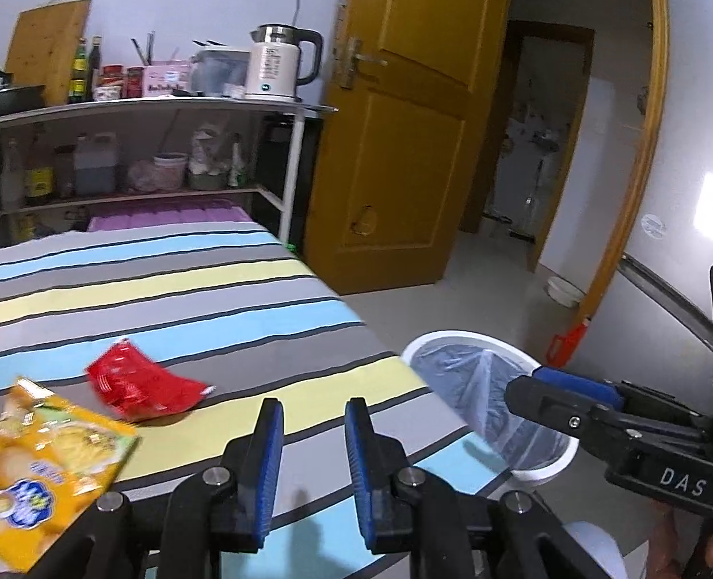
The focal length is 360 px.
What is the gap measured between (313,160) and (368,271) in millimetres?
528

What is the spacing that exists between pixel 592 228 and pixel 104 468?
107.85 inches

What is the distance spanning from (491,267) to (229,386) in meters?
2.35

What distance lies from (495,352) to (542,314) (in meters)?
1.67

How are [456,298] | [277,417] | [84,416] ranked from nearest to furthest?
1. [277,417]
2. [84,416]
3. [456,298]

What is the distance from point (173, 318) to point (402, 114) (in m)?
1.18

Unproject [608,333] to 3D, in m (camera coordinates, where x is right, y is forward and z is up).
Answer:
(0.545, 0.613, -0.080)

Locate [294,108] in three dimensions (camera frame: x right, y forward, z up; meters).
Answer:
(-0.167, 0.927, 0.531)

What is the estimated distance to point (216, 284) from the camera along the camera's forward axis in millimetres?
373

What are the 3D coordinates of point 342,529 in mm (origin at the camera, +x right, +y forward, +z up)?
(-4, 169, -137)

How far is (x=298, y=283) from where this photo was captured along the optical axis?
1.361 ft

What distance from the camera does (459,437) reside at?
255mm

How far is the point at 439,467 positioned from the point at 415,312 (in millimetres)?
1313

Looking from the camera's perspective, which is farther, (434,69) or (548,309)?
(548,309)

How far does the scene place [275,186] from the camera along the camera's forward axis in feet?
4.01

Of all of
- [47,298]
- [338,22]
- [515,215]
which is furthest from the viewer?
[515,215]

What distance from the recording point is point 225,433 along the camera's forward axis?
0.21 meters

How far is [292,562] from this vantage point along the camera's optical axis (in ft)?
0.47

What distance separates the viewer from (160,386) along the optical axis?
0.723 feet

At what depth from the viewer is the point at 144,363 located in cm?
23.6

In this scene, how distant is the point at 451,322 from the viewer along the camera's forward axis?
1.53m

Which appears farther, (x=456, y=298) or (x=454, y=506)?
(x=456, y=298)
